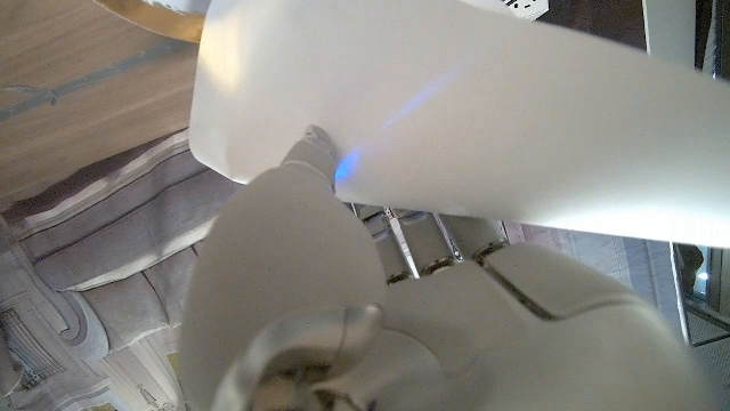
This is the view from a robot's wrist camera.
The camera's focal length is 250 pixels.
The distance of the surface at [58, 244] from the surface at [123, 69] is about 60.6 cm.
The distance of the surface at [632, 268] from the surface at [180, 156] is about 104.0 cm.
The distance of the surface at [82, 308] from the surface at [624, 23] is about 130.8 cm.
